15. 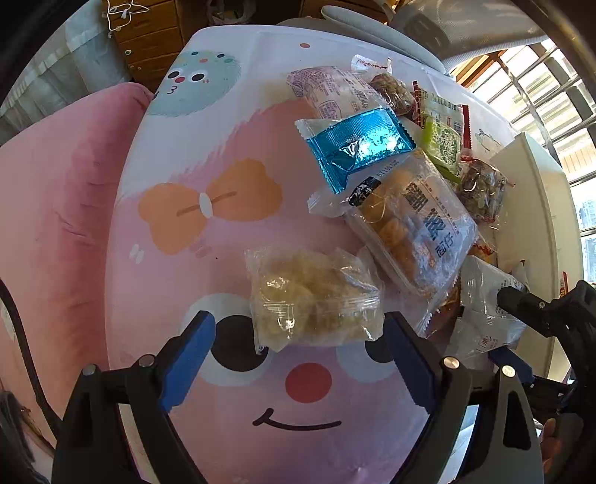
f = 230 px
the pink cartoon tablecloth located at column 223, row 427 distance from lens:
13 centimeters
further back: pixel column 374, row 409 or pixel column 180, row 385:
pixel column 374, row 409
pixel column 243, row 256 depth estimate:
16 centimeters
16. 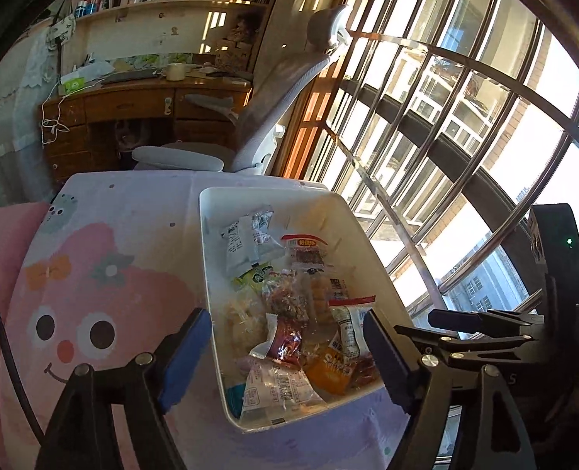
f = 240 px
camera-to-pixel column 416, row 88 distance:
41 centimeters
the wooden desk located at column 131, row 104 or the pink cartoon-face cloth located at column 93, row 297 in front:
the pink cartoon-face cloth
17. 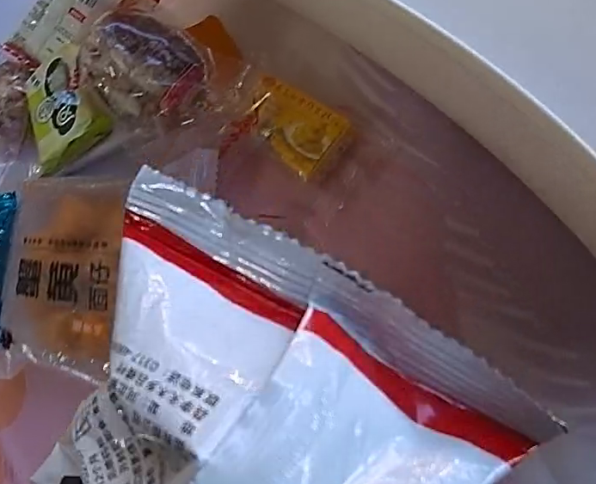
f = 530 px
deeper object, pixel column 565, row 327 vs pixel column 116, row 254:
pixel column 116, row 254
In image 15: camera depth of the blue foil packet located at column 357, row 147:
12 centimeters
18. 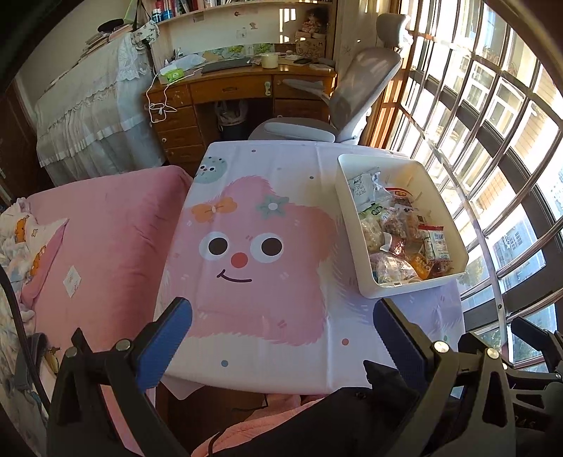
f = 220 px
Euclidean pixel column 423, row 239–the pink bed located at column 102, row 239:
97 centimeters
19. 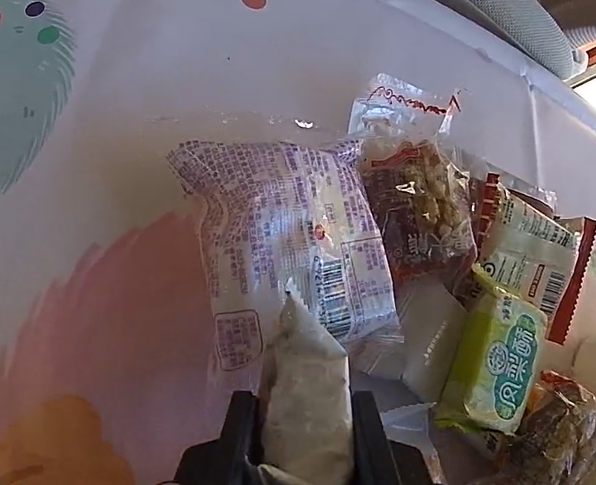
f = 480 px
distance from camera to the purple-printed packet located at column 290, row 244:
15 centimeters
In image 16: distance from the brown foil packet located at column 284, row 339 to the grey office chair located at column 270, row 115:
50 centimeters
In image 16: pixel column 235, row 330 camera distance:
27 centimeters
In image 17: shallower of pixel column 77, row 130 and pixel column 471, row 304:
pixel column 471, row 304
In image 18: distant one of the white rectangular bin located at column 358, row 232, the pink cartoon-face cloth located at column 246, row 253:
the pink cartoon-face cloth
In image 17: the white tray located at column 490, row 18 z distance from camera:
19 centimeters
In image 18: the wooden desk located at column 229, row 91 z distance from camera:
102 centimeters
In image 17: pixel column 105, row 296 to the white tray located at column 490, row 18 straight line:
19 centimeters
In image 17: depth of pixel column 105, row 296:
19 centimeters
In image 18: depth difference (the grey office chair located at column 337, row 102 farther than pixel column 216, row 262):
45 centimeters
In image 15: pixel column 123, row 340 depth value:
13 centimeters
